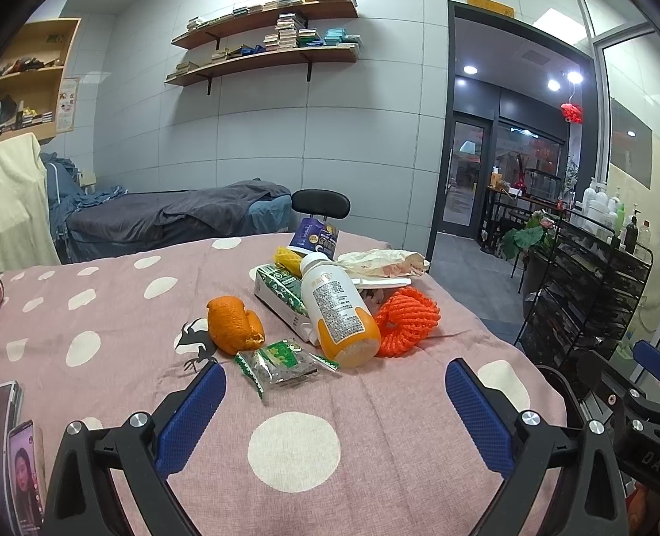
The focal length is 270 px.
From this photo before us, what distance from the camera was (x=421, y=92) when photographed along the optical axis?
112.4cm

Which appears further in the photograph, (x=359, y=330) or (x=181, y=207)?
(x=181, y=207)

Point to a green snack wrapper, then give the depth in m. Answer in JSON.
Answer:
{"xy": [279, 362], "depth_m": 0.218}

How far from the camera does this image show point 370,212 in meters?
1.437

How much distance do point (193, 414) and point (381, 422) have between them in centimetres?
15.6

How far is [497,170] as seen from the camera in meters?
3.628

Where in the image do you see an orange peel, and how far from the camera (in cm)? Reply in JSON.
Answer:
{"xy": [233, 327], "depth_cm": 24.6}

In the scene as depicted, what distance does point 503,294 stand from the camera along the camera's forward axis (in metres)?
2.307

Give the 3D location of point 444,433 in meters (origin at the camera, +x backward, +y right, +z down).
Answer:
(-0.166, 0.088, 0.126)

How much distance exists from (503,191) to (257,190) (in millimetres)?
3860

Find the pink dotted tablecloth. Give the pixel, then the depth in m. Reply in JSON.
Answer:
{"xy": [115, 307], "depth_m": 0.347}

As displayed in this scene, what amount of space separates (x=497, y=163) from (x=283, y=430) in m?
4.774

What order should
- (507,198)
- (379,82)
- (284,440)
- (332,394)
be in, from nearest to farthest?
(284,440) → (332,394) → (379,82) → (507,198)

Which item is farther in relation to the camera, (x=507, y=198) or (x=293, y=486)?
(x=507, y=198)

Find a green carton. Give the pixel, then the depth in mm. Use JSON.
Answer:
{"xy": [281, 294], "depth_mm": 350}

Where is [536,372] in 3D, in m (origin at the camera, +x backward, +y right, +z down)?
(-0.246, 0.256, 0.125)

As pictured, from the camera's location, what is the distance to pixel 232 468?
0.470 ft

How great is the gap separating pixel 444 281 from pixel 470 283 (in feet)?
1.058

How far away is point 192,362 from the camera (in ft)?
0.796

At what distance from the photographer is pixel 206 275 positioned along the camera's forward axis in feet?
1.417

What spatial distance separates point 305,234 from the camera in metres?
0.409

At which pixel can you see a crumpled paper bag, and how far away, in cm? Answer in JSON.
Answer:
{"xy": [383, 263], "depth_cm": 38.5}

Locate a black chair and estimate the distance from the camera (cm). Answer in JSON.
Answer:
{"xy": [321, 205], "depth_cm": 133.5}
